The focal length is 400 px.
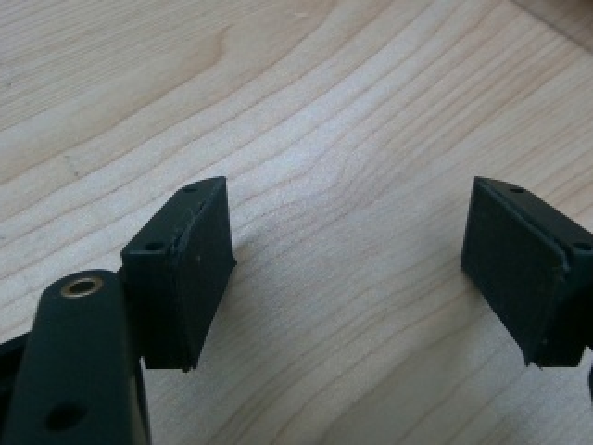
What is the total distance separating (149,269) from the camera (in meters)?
0.065

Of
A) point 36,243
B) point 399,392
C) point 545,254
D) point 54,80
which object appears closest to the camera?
point 545,254

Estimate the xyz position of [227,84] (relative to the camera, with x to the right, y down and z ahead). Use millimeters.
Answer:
(-22, -45, 132)

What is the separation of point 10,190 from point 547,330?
0.443 ft

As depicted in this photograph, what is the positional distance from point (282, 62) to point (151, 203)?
64 mm

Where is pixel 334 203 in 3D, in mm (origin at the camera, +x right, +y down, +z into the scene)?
(11, -5, 112)

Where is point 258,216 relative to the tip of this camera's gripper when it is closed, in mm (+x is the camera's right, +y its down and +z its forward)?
(-22, 3, 4)

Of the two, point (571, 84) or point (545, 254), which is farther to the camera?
point (571, 84)

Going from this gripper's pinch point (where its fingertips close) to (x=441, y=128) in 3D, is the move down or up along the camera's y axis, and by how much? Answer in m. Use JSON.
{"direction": "up", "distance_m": 0.024}

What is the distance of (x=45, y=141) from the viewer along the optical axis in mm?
125

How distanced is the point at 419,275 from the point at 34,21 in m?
0.159

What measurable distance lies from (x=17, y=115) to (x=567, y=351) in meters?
0.156

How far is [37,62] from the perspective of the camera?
14.0 cm

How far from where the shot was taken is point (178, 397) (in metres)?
0.092

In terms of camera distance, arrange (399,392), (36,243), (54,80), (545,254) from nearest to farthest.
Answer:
(545,254) < (399,392) < (36,243) < (54,80)

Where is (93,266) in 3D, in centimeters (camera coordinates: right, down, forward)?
(-5.2, 1.1, 10.7)

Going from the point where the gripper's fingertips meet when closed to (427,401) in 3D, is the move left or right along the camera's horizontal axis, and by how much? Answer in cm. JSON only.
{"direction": "right", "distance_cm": 1.7}

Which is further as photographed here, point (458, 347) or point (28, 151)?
point (28, 151)

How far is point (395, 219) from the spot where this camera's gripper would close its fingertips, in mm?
15

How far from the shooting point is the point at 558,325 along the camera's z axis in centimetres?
5.8

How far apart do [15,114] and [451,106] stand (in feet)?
0.446

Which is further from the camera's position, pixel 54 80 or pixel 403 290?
pixel 54 80

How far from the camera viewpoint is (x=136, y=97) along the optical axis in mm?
131

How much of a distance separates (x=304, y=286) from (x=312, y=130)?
4.9 centimetres

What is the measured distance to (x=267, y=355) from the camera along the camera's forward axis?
0.311 ft

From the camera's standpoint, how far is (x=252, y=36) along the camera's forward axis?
0.142 meters

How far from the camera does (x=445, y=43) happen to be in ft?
0.448
